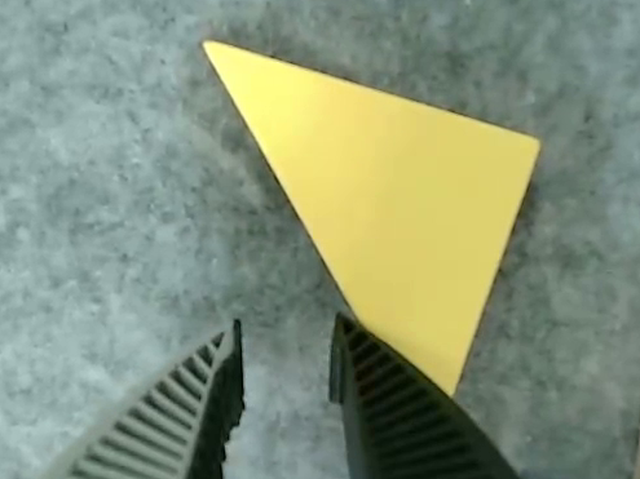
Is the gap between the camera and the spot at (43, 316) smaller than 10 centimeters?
No
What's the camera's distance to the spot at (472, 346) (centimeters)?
It's about 13.5 centimeters away.
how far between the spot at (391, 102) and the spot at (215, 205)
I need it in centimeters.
Roughly 4.3 centimeters in a straight line.
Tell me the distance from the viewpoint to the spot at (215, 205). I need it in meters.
Approximately 0.126 meters.
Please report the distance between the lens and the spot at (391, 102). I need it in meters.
That's 0.119 meters.
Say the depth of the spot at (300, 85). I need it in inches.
I'd estimate 4.6 inches.
